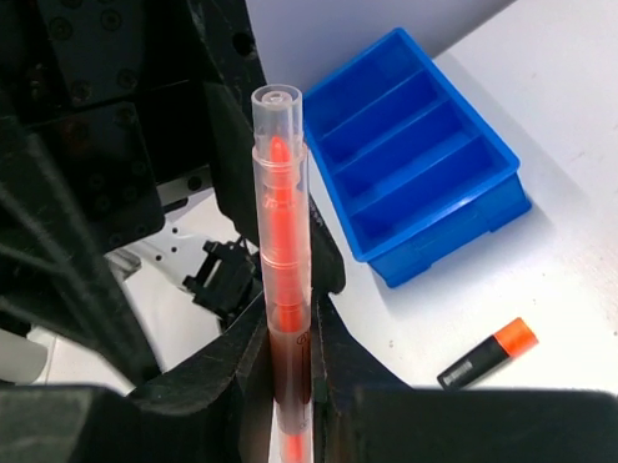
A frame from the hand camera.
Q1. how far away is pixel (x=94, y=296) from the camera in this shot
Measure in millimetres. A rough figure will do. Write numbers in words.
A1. One hundred eight millimetres.

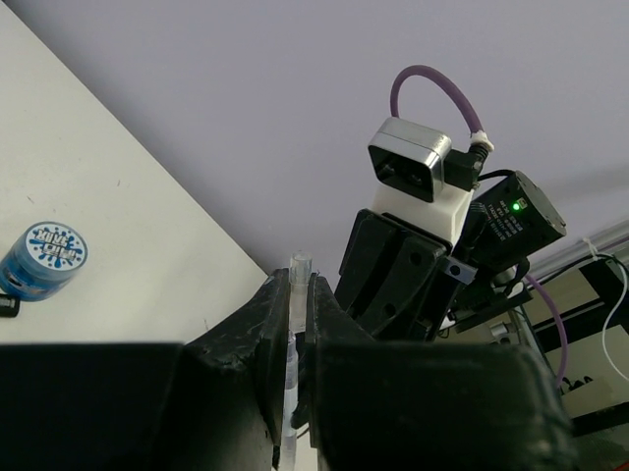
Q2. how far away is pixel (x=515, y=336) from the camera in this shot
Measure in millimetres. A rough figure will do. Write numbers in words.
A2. Eight hundred eighty-one millimetres.

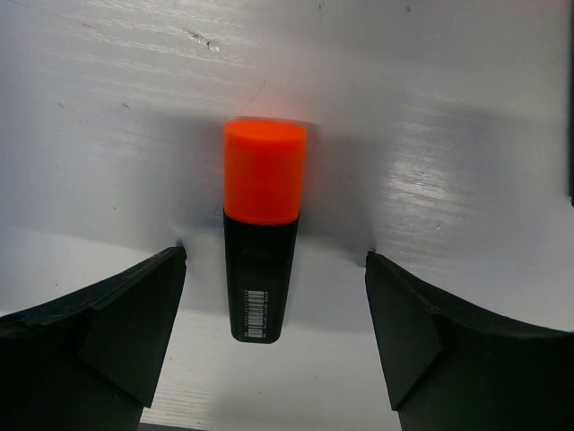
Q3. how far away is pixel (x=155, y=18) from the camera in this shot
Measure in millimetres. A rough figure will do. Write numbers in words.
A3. One hundred three millimetres.

